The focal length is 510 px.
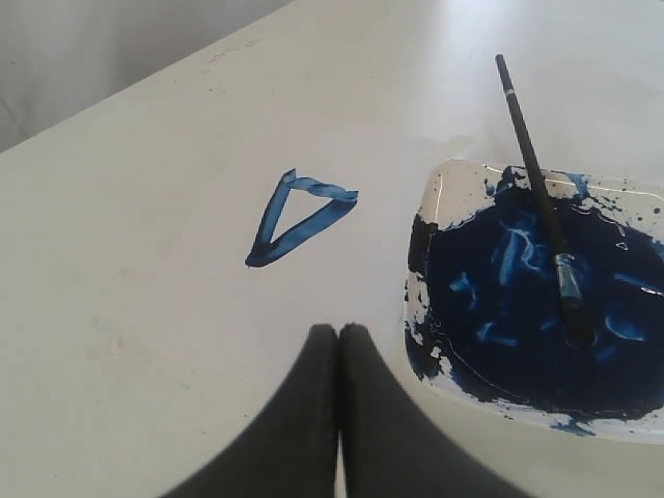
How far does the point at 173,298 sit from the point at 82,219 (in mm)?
137

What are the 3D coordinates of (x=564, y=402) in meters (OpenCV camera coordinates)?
(0.164, 0.123, 0.361)

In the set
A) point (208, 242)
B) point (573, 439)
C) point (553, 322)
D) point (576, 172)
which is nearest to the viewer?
point (573, 439)

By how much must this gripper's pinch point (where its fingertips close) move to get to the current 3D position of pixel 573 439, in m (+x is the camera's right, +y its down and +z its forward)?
(0.162, 0.112, 0.228)

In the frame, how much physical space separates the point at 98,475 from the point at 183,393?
0.073 m

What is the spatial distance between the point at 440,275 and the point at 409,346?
7.9 centimetres

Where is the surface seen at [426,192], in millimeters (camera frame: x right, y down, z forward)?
(88, -30, 465)

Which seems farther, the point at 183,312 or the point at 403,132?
the point at 403,132

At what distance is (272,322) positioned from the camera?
16.41 inches

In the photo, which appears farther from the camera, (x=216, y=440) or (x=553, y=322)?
(x=553, y=322)

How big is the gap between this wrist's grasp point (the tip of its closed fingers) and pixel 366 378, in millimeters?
30

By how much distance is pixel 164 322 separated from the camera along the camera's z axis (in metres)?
0.420

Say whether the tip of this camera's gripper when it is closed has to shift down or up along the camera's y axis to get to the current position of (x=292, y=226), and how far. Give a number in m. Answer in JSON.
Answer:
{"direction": "up", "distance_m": 0.031}

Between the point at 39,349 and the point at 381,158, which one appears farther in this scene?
the point at 381,158

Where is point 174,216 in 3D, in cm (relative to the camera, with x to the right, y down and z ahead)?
(-14.8, -0.9, 49.0)

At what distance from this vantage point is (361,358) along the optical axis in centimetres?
9.8

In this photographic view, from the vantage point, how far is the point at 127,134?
1.859 ft

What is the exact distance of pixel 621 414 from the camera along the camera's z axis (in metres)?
0.353

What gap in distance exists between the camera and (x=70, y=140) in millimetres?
565

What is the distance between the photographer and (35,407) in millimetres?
381

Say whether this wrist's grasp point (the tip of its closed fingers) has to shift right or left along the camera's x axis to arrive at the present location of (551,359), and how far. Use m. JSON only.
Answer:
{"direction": "right", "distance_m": 0.162}

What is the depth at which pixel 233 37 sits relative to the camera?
26.68 inches

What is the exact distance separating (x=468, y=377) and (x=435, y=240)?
0.122 meters

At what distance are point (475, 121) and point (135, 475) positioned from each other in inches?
17.95

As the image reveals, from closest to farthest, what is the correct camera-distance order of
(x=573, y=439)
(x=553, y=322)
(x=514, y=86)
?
(x=573, y=439) → (x=553, y=322) → (x=514, y=86)

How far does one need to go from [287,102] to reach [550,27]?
36.4 cm

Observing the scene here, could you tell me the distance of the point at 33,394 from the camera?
38.7 cm
